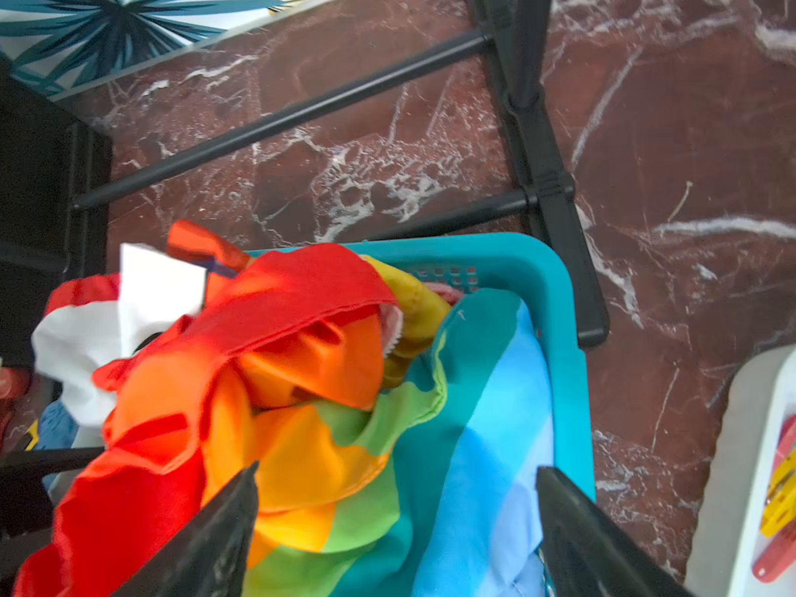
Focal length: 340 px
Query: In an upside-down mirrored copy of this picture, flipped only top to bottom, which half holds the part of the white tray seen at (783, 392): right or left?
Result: Right
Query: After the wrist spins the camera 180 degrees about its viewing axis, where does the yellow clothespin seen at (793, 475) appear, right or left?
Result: Left
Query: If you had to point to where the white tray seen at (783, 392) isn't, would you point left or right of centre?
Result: Left
